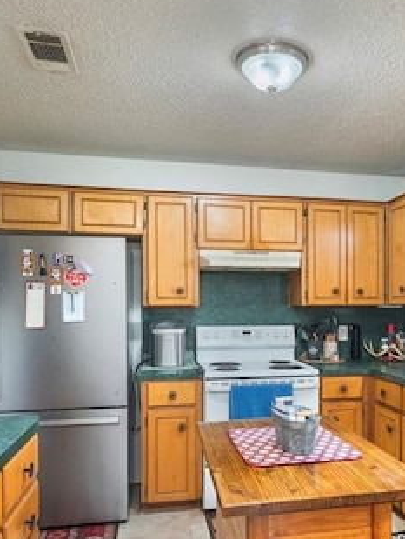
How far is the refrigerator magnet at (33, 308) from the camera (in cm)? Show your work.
Opposite edges: (35, 280), (34, 329)
Physical size ≈ 29.8 cm
Size in the image = √((35 - 34)² + (329 - 280)²) = 49 px
Focal length ≈ 470 px
Depth = focal length · physical size / size in the image = 470 · 29.8 / 49 = 285.8 cm
